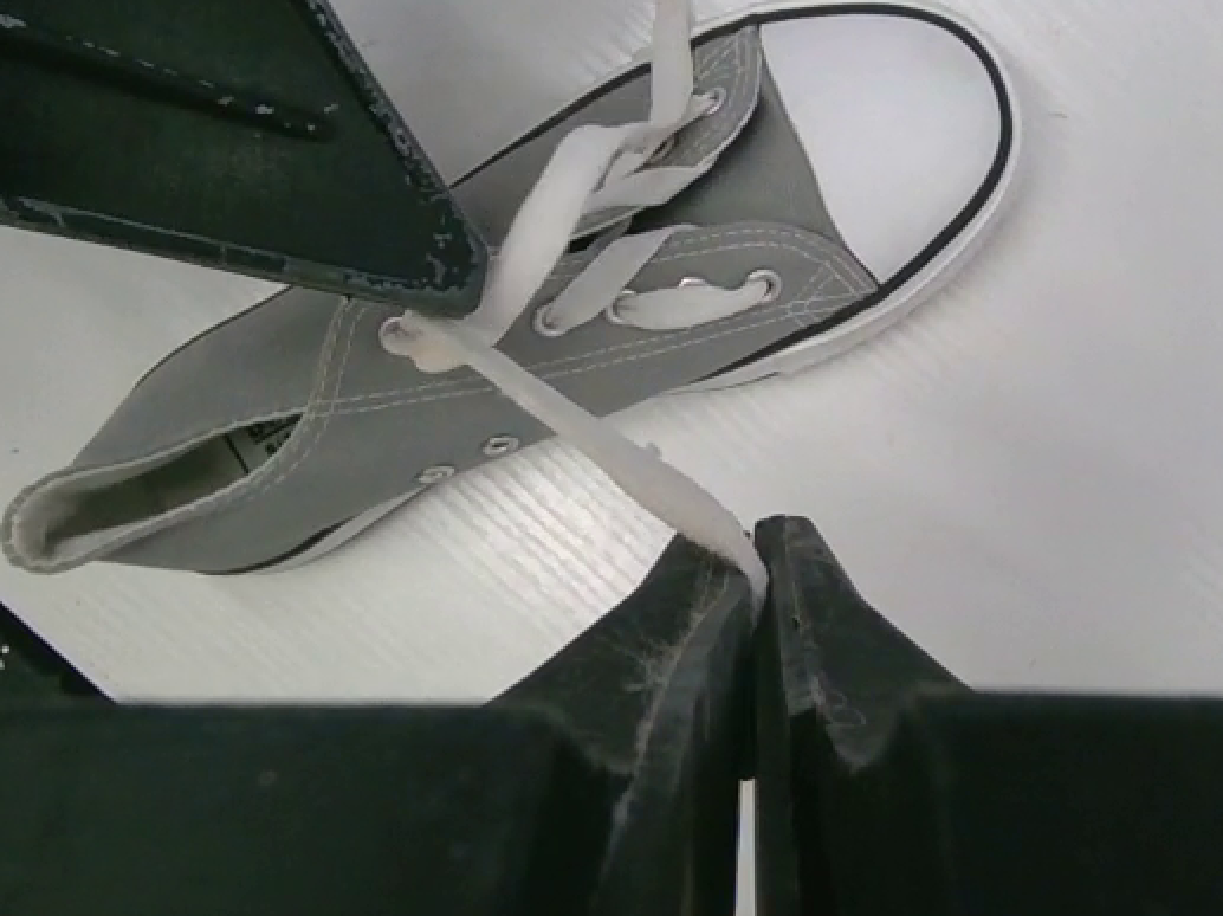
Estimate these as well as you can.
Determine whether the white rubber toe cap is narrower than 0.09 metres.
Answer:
Yep.
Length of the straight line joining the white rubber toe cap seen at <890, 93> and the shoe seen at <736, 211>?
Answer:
The distance from the white rubber toe cap seen at <890, 93> to the shoe seen at <736, 211> is 0.046 metres.
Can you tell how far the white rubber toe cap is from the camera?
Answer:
The depth of the white rubber toe cap is 0.240 metres.
